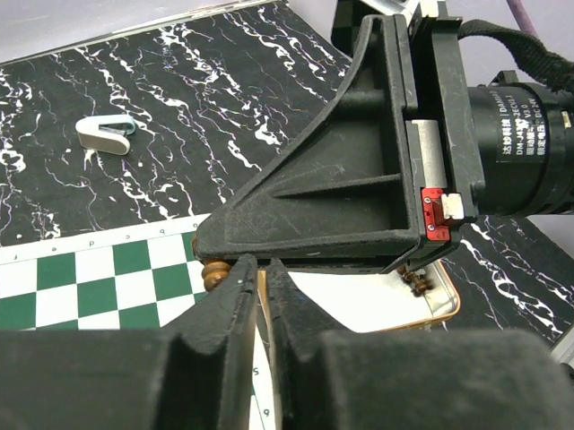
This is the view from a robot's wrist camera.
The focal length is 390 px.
| lens-to-pixel x=164, y=188 distance (cm) | 45.9 |
| direct distance pixel x=23, y=126–pixel x=515, y=220 (cm) | 65.7 |
| pixel x=132, y=122 / pixel x=148, y=113 distance (cm) | 4.3 |
